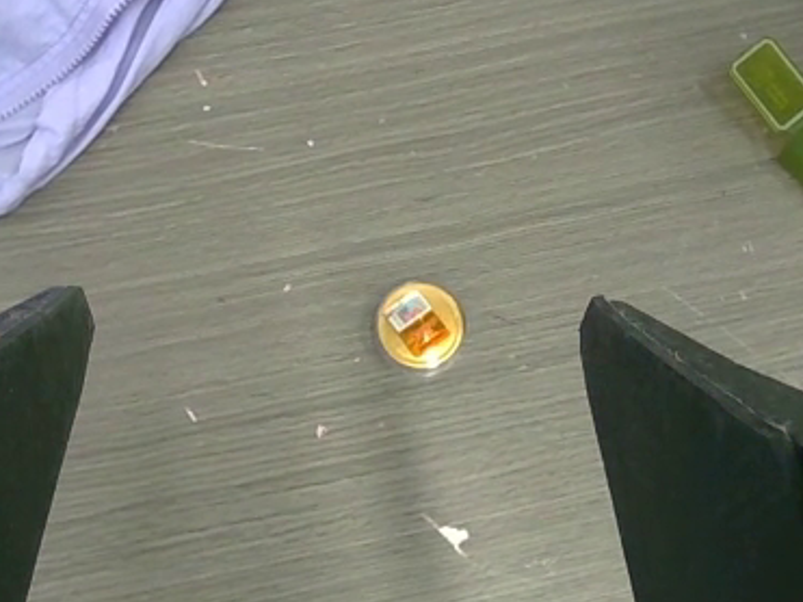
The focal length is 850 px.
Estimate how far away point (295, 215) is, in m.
0.398
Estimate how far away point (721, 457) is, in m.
0.095
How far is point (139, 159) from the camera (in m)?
0.411
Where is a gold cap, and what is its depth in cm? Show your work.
Location: (418, 315)
Edges: (377, 325), (464, 325)
Apparent size = 464 - 377 = 87 px
True size ~ 3.7 cm
Depth = focal length * true size / apparent size = 850 * 3.7 / 87 = 36.1 cm
